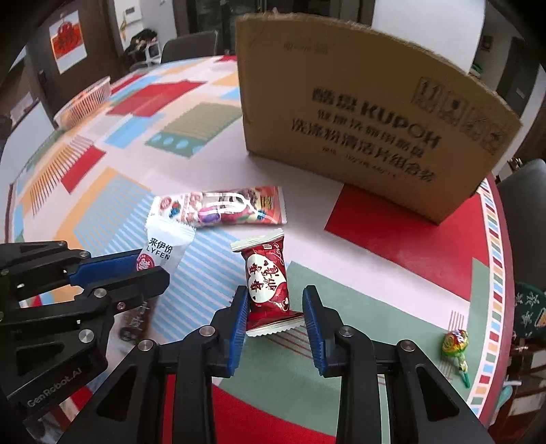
nearer item, the surface at (212, 328) vs the surface at (149, 94): surface at (212, 328)
the surface at (296, 395) vs the surface at (263, 190) nearer: surface at (296, 395)
range to the surface at (135, 194) (cm): 19.7
the surface at (296, 395) → the surface at (212, 328) length (cm): 9.0
the surface at (421, 306) distance to camera (cm): 13.9
the surface at (136, 280) camera range (cm): 9.0
Distance (the surface at (135, 194), the surface at (421, 306)) (cm): 30.7
